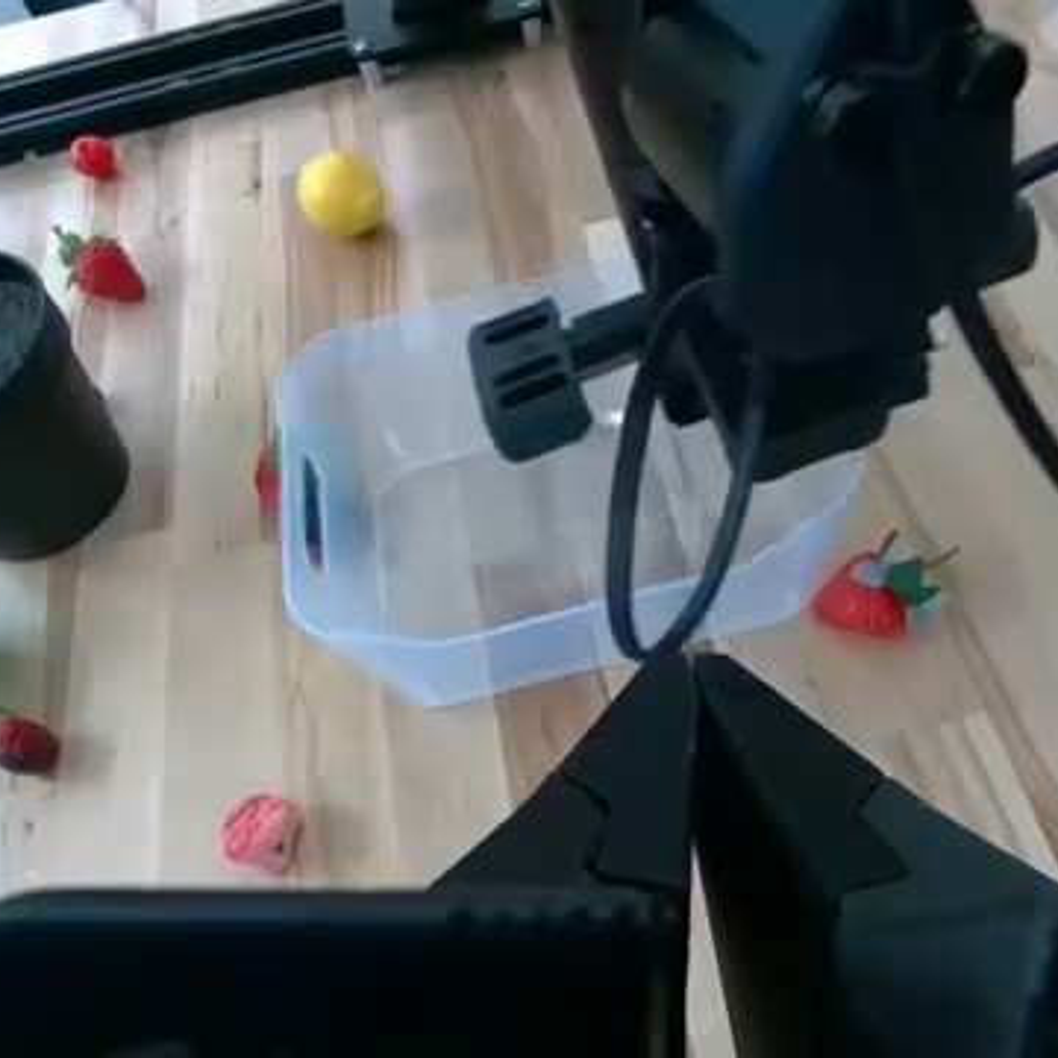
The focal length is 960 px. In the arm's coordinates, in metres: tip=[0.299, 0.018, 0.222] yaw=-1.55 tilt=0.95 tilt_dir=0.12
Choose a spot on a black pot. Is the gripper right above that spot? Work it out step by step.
Black pot: at (13, 483)
Going straight down, the gripper lands at: (761, 1005)
Offset right in the picture ≈ -0.284 m
Offset up in the picture ≈ 0.189 m
Picture right, in the arm's axes = (cos(yaw), sin(yaw)) = (cos(-1.55), sin(-1.55)) = (0.021, -1.000)
Picture up, in the arm's axes = (-sin(yaw), cos(yaw)) = (1.000, 0.021)
Move = offset right · picture right + offset up · picture up = -0.284 · (0.021, -1.000) + 0.189 · (1.000, 0.021) = (0.183, 0.288) m
New position = tip + move = (0.299, 0.018) + (0.183, 0.288) = (0.482, 0.306) m
Distance to move = √(0.183² + 0.288²) = 0.341 m
Lined up (within 0.02 m)? 0.341 ≥ 0.02, so no
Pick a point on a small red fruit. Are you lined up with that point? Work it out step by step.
Small red fruit: at (27, 750)
Going straight down, the gripper lands at: (761, 1005)
Offset right in the picture ≈ -0.271 m
Offset up in the picture ≈ 0.091 m
Picture right, in the arm's axes = (cos(yaw), sin(yaw)) = (cos(-1.55), sin(-1.55)) = (0.021, -1.000)
Picture up, in the arm's axes = (-sin(yaw), cos(yaw)) = (1.000, 0.021)
Move = offset right · picture right + offset up · picture up = -0.271 · (0.021, -1.000) + 0.091 · (1.000, 0.021) = (0.085, 0.273) m
New position = tip + move = (0.299, 0.018) + (0.085, 0.273) = (0.384, 0.291) m
Distance to move = √(0.085² + 0.273²) = 0.286 m
Lined up (within 0.02 m)? 0.286 ≥ 0.02, so no
